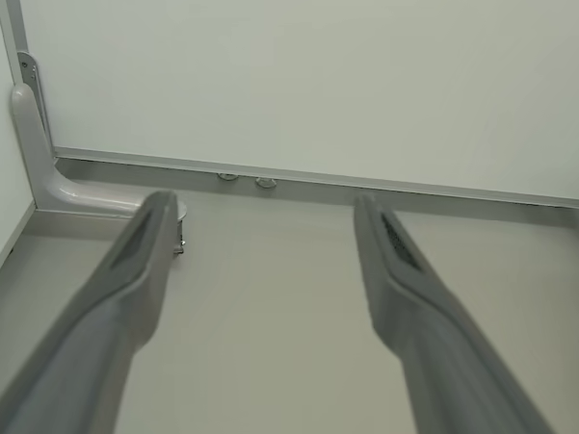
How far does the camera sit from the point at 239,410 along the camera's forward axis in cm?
55.6

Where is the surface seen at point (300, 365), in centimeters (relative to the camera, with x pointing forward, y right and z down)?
(61.1, 1.3, 18.7)

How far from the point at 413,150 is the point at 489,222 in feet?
0.773

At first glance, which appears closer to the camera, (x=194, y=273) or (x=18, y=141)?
(x=18, y=141)

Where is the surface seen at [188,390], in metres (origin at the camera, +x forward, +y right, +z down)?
(0.562, -0.120, 0.205)

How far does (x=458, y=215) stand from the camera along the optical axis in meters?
0.887

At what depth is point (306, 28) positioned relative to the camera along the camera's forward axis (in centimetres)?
61.7

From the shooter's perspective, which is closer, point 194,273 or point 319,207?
point 194,273

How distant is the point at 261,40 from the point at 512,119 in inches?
15.79

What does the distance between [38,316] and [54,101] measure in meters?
0.314

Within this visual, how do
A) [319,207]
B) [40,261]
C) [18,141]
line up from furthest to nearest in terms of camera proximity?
[319,207] > [40,261] > [18,141]

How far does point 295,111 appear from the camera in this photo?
702mm

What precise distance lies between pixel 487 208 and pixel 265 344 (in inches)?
20.85

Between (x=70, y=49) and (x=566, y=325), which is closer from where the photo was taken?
(x=70, y=49)

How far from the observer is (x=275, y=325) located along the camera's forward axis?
0.647 metres

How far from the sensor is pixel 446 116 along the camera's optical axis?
28.46 inches

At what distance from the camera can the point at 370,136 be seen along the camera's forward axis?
74.0 cm

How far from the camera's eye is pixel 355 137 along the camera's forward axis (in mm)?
738

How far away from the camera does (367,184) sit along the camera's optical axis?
80.1cm

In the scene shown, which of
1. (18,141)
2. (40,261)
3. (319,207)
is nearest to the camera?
(18,141)

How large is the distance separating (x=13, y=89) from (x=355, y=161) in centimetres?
50.5

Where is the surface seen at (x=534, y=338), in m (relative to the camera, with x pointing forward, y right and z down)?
(0.704, 0.346, 0.171)

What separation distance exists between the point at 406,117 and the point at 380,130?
0.042m
